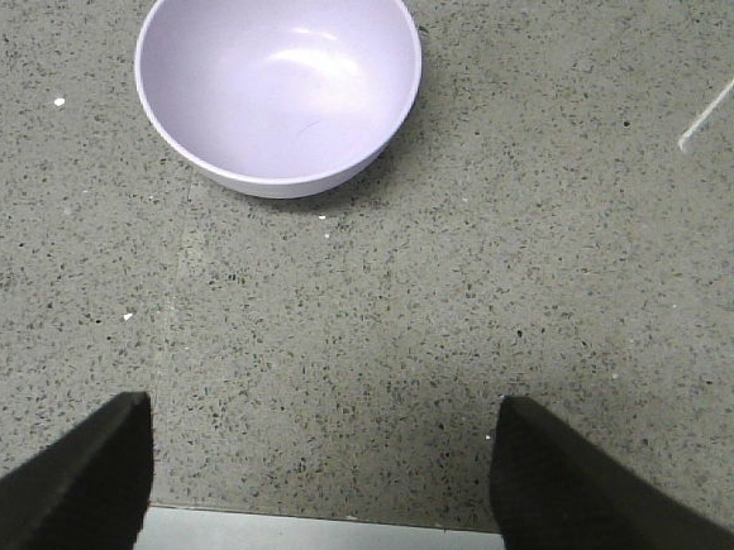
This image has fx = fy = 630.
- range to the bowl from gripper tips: 26.4 cm
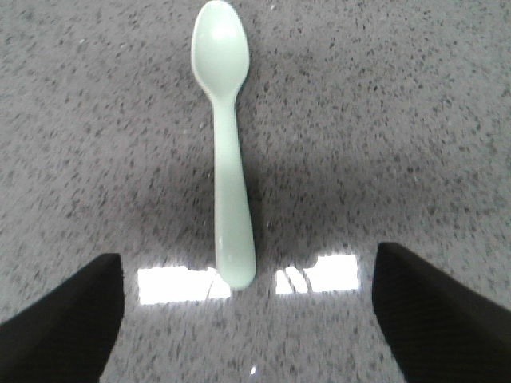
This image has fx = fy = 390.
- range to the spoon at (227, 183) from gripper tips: 10.1 cm
